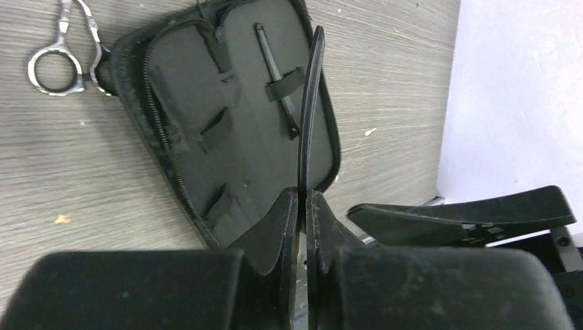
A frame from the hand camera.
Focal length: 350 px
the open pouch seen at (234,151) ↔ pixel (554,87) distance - 0.579 metres.
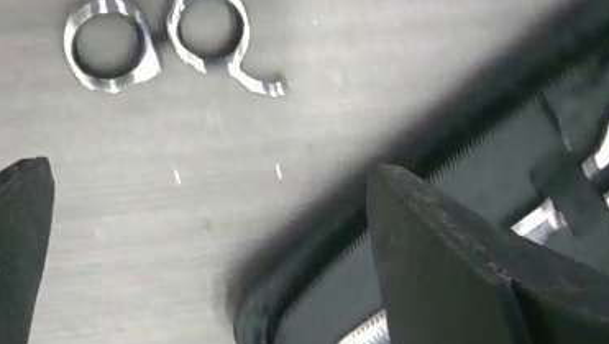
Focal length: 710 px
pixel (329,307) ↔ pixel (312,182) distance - 0.049 metres.
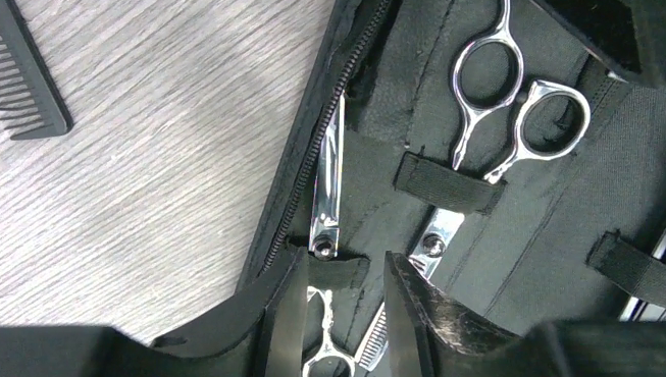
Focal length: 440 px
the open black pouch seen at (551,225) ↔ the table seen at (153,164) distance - 0.163 metres.
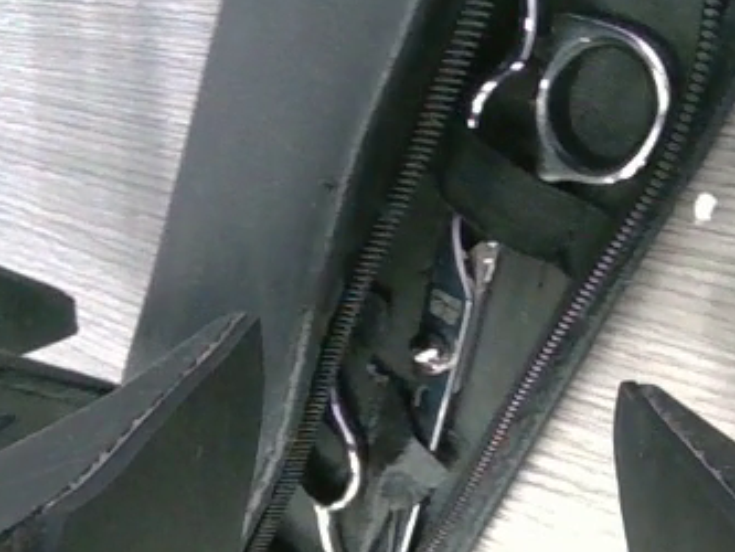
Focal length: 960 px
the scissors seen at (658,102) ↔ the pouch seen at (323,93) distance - 0.068 metres.
